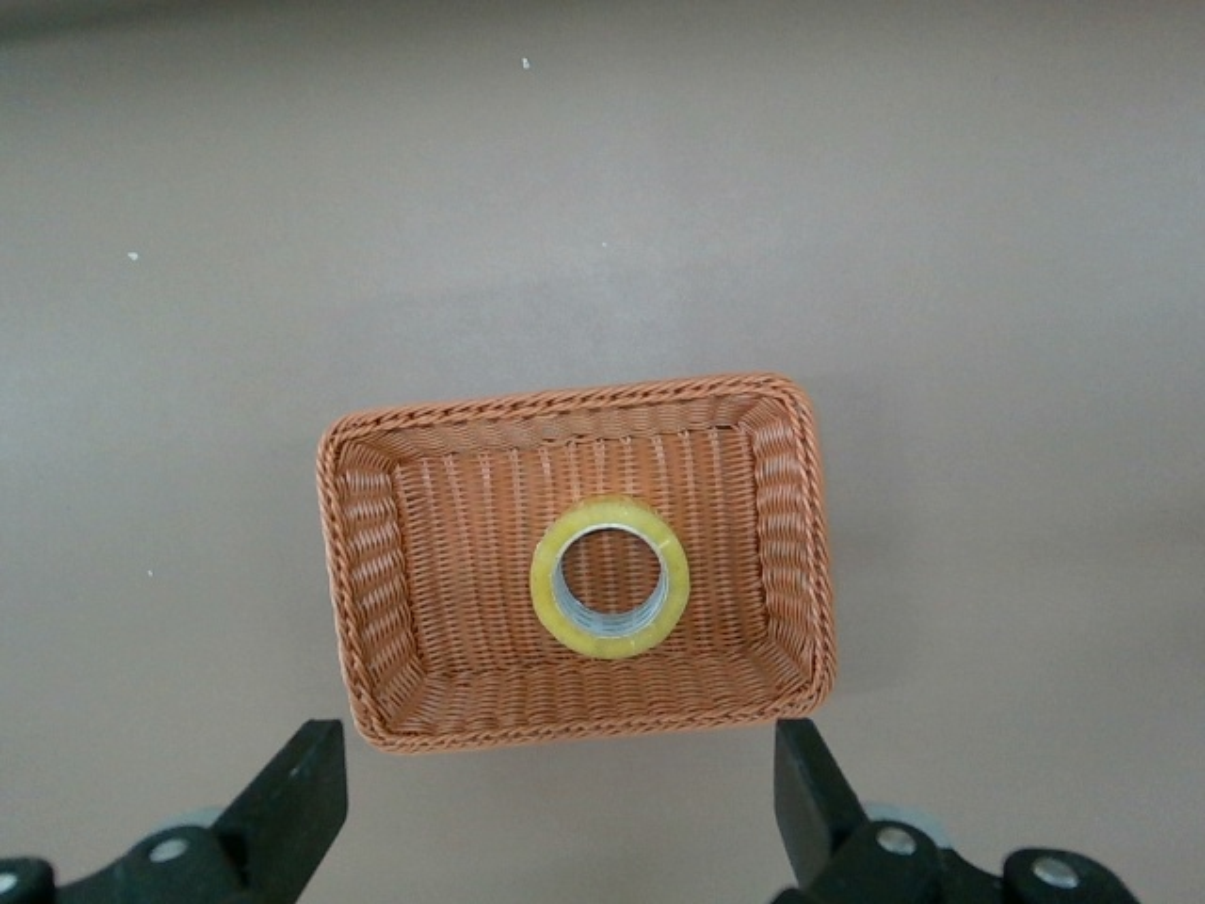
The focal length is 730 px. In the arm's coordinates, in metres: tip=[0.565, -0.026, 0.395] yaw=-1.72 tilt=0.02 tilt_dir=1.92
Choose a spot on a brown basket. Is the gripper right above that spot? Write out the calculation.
Brown basket: at (441, 498)
Spot straight below the gripper: (602, 498)
Gap right in the picture ~ -0.125 m
Gap up in the picture ~ -0.003 m
Picture right, in the arm's axes = (cos(yaw), sin(yaw)) = (cos(-1.72), sin(-1.72)) = (-0.149, -0.989)
Picture up, in the arm's axes = (-sin(yaw), cos(yaw)) = (0.989, -0.149)
Move = gap right * picture right + gap up * picture up = -0.125 * (-0.149, -0.989) + (-0.003) * (0.989, -0.149) = (0.016, 0.124) m
Goal = tip + move = (0.565, -0.026) + (0.016, 0.124) = (0.581, 0.098) m
Length of the move = sqrt(0.016**2 + 0.124**2) = 0.125 m
Lined up (within 0.02 m)? 0.125 >= 0.02, so no
